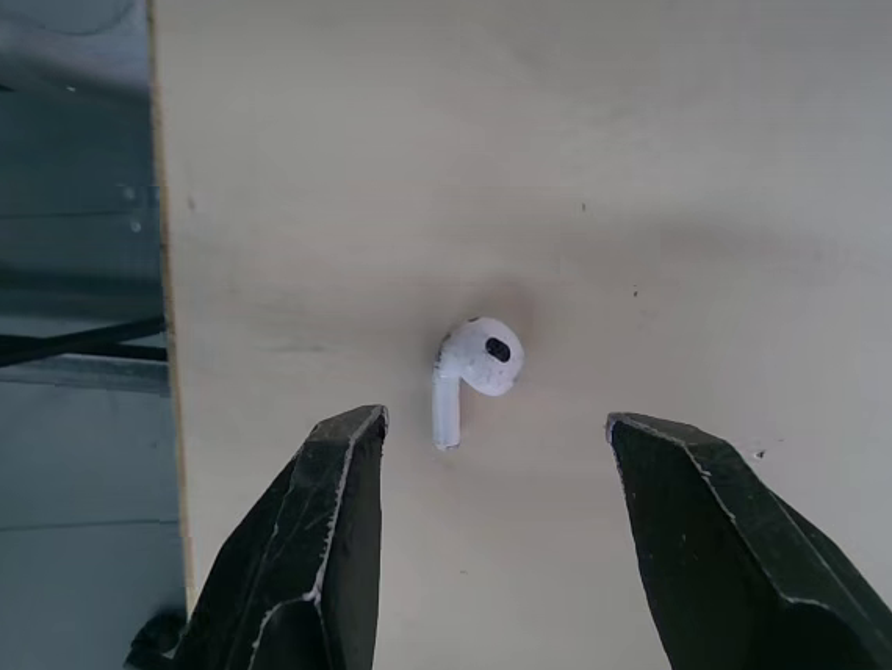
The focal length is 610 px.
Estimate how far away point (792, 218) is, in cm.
11.7
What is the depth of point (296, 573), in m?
0.06
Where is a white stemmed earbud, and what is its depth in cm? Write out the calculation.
Position in the image: (482, 349)
Edges: (433, 411), (509, 328)
Apparent size = √((509 - 433)² + (411 - 328)²) = 113 px
Real size ≈ 2.3 cm
Distance = focal length · real size / apparent size = 610 · 2.3 / 113 = 12.4 cm
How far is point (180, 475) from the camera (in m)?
0.13
